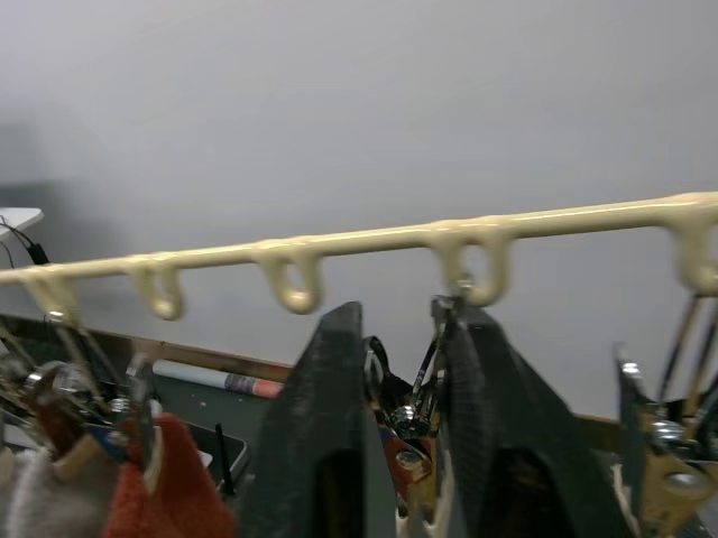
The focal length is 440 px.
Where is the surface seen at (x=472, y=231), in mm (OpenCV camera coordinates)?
(24, -7, 92)

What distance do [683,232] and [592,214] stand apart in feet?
0.055

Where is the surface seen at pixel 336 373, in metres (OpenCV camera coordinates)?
(-0.004, 0.019, 0.074)

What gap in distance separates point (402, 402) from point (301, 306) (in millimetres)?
35

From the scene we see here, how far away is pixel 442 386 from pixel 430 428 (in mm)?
10

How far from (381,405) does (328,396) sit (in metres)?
0.031

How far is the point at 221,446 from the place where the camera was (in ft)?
2.822

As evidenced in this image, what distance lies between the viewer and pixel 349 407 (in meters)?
0.066

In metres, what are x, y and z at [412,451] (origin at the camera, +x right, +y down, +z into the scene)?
(0.011, 0.040, 0.093)

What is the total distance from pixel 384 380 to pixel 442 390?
0.013m

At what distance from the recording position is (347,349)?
0.080m

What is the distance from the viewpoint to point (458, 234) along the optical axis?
0.092 m

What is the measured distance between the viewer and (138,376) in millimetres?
134

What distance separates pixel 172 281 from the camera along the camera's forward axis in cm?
11.8

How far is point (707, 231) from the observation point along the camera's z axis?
8.3 cm

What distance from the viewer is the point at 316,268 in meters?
0.104

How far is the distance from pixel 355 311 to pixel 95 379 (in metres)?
0.087

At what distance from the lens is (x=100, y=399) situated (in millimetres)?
127
